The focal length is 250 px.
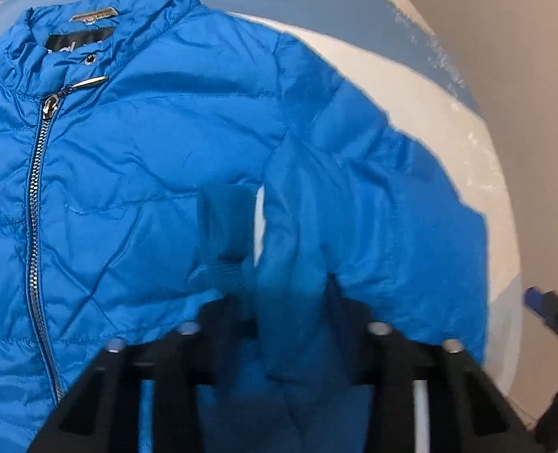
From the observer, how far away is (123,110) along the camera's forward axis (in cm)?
11.6

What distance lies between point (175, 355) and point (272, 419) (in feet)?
0.255

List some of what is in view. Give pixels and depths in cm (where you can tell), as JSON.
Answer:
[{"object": "bright blue puffer jacket", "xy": [139, 156], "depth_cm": 11.5}, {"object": "knit cuff", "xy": [226, 263], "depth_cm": 11.5}, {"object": "plain wall", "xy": [538, 74]}]

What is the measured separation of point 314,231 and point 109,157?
0.117m

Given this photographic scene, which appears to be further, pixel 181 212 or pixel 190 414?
pixel 181 212

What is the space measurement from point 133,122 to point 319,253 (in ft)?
0.413

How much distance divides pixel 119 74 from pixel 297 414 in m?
0.222

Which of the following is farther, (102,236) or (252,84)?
(252,84)

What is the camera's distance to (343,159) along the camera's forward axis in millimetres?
146

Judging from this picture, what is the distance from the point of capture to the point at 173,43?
12.0cm

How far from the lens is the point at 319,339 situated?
4.56 inches

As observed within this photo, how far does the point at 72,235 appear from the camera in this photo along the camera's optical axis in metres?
0.096

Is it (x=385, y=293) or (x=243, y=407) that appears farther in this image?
(x=385, y=293)

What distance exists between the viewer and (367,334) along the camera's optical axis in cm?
7.7

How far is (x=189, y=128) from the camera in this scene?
12.8 centimetres

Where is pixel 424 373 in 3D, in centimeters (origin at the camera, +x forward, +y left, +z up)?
(6.1, -4.6, -4.7)

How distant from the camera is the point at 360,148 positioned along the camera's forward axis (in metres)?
0.152

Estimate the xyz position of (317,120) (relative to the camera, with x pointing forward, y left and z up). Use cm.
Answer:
(15.0, -2.4, 6.8)
